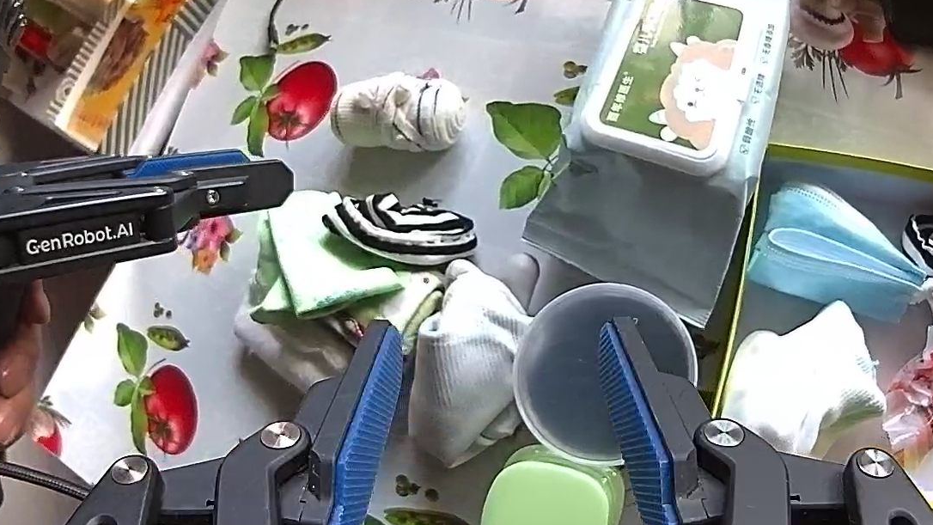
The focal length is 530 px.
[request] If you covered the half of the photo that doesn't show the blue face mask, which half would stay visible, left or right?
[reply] Right
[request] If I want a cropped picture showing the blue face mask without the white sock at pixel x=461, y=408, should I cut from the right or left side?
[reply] Left
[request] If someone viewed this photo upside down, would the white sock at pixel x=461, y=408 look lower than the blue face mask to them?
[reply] No
